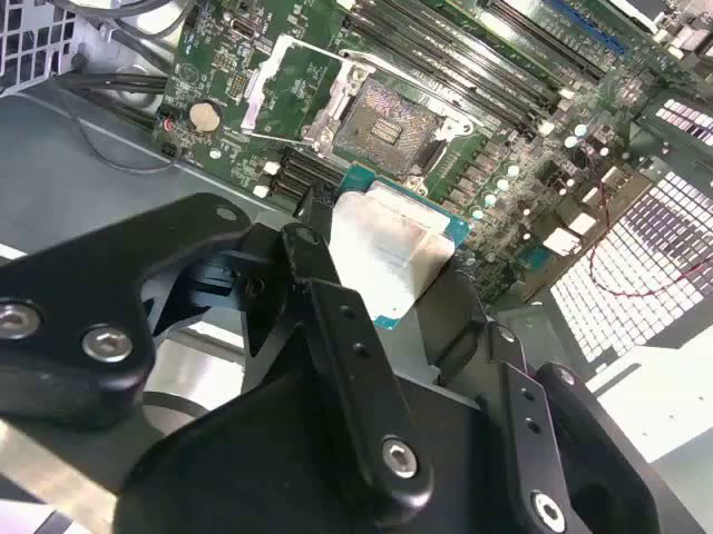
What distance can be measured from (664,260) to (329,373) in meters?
0.261

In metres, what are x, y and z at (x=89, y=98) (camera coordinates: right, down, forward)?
(-0.188, -0.119, 0.311)

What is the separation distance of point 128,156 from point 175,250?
0.831ft

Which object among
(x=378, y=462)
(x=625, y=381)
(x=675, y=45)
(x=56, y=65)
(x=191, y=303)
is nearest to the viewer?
(x=378, y=462)

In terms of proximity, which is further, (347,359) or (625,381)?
(625,381)

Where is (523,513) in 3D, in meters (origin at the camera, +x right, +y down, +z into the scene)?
(0.025, 0.036, 0.064)

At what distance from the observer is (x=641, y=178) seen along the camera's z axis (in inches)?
11.62

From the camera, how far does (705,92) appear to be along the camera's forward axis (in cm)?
24.0

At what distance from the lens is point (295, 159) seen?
1.032 feet

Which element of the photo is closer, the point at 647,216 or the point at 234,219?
the point at 234,219

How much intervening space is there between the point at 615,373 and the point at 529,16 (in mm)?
214

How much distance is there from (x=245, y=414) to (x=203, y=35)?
0.277 meters

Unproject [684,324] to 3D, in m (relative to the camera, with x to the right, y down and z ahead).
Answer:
(0.174, 0.031, 0.230)

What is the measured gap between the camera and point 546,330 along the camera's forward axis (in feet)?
1.019

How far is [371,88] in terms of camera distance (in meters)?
0.285

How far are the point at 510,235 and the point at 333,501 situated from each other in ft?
1.059

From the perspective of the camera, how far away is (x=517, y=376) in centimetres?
9.6

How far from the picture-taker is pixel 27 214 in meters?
0.221

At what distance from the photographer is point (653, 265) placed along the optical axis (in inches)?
10.29

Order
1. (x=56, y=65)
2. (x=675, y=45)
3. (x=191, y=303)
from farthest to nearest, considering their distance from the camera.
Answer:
1. (x=56, y=65)
2. (x=675, y=45)
3. (x=191, y=303)

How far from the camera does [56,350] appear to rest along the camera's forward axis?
0.057 m

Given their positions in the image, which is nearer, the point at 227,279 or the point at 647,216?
the point at 227,279
